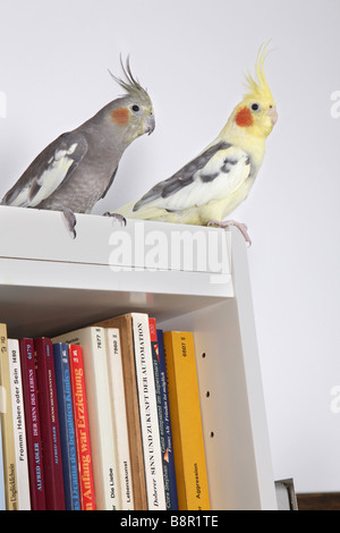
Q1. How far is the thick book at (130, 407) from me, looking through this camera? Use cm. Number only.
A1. 95.4

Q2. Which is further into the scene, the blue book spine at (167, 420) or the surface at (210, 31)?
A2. surface at (210, 31)

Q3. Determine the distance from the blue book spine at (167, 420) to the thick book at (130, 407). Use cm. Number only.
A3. 4.7

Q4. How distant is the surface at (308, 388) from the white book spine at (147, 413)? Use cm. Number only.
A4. 40.7

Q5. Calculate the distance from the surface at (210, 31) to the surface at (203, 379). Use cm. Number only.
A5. 53.6

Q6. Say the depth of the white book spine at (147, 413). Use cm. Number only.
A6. 95.8

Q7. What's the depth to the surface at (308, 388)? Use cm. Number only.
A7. 131.9

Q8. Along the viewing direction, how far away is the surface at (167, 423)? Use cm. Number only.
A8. 98.4

